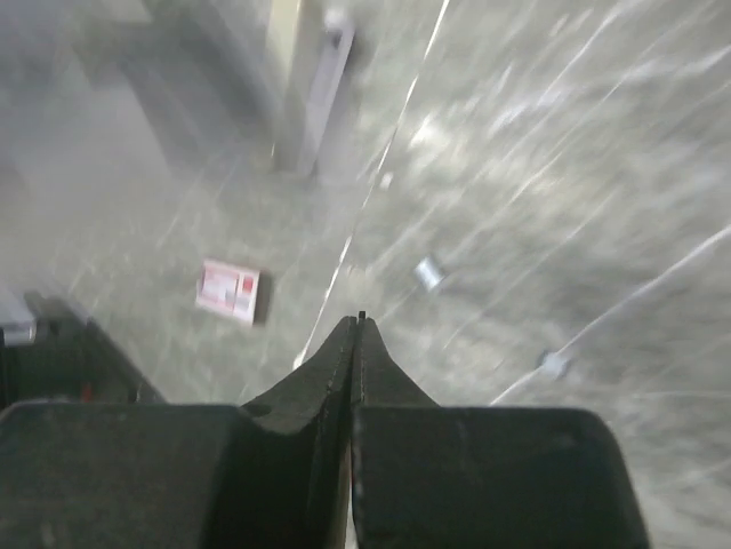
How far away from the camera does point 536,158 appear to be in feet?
0.755

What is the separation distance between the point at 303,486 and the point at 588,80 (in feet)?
0.761

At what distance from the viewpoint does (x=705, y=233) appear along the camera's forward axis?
191 mm

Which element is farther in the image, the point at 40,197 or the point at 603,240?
the point at 40,197

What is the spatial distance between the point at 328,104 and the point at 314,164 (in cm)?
4.1

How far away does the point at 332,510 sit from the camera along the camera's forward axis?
68mm

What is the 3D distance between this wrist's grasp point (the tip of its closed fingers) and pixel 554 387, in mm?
126

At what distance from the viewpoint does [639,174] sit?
0.673 feet

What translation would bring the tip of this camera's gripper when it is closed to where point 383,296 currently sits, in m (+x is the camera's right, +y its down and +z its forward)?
(0.011, -0.003, 0.128)

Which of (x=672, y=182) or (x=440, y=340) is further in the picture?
(x=440, y=340)

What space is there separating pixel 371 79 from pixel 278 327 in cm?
18.1

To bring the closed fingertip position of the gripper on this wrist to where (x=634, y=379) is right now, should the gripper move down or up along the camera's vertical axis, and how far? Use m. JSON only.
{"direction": "down", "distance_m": 0.031}

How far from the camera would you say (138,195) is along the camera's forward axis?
428mm

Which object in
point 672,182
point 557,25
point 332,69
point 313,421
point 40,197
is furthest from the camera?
point 40,197

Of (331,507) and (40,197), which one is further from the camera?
(40,197)

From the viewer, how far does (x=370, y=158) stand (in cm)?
28.5

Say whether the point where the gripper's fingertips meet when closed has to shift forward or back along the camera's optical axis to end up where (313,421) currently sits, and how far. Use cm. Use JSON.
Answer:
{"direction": "back", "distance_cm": 8.7}

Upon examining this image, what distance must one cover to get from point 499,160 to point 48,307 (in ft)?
1.769

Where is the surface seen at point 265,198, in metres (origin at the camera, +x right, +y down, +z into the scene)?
(-0.081, -0.055, 0.335)

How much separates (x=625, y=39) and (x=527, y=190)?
0.081 m

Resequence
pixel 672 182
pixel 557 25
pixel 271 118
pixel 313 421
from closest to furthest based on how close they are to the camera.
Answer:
pixel 313 421, pixel 672 182, pixel 557 25, pixel 271 118

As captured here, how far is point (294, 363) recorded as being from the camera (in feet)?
1.037

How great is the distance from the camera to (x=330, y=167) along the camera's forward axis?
11.92 inches

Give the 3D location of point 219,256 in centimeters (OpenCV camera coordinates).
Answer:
(-12.4, -1.2, 36.2)

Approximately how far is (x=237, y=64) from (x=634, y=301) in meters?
0.329

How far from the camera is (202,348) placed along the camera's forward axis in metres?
0.371

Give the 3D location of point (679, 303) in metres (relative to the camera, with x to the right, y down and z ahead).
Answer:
(0.134, 0.014, 0.196)
